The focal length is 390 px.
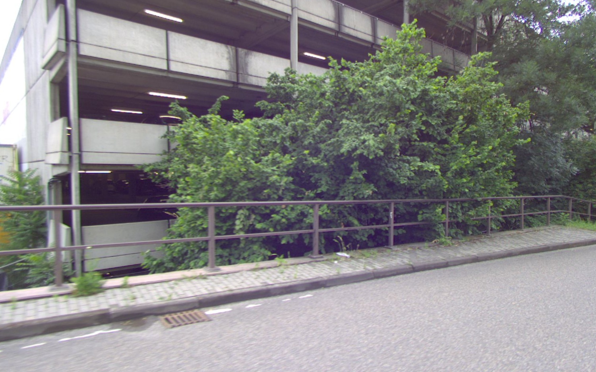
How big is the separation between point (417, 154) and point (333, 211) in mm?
3271

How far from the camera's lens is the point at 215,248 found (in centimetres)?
746

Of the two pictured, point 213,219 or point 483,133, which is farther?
point 483,133

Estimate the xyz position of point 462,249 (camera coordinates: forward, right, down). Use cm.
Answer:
(857, 362, 134)

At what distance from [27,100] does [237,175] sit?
1438cm

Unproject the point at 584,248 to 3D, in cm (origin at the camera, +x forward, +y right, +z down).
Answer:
(983, 727, 152)

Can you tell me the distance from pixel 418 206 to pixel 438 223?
616 mm

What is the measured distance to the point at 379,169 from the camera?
852cm

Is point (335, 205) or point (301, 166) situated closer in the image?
point (335, 205)

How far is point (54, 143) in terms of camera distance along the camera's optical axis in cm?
1132

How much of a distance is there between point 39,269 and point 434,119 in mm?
10758

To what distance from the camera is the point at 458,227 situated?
11.3 metres

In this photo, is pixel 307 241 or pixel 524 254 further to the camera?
pixel 524 254

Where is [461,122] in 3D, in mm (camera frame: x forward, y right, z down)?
(11303, 4734, -1763)

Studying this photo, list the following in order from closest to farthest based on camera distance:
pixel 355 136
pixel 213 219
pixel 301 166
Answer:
pixel 213 219, pixel 355 136, pixel 301 166

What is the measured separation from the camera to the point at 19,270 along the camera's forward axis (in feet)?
43.7

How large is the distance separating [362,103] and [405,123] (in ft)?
5.67

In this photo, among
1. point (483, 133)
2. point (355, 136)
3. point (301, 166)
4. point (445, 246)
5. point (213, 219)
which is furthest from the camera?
point (483, 133)

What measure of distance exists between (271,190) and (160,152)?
6.18 m

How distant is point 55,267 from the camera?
10778 mm

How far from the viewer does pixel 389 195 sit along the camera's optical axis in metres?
9.25

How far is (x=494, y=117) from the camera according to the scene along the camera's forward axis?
35.7ft

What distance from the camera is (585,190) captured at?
17.9 m
